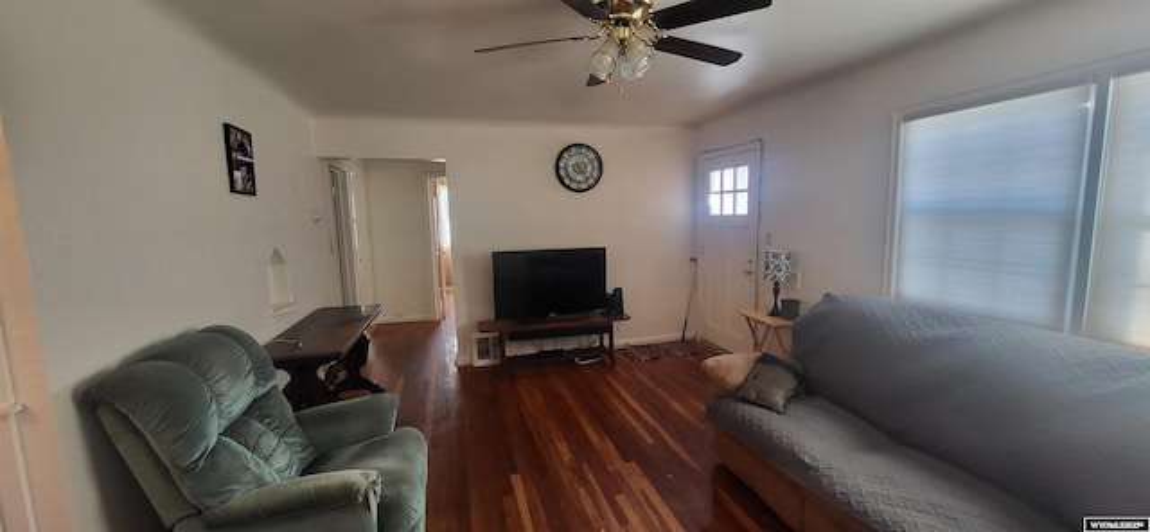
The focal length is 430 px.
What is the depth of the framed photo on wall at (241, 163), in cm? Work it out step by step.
Edges: (235, 125), (243, 195)
Real size ≈ 37.8 cm
Apparent size = sqrt((243 - 235)^2 + (195 - 125)^2) = 70 px
Distance from the camera = focal length * real size / apparent size = 430 * 37.8 / 70 = 232.2 cm
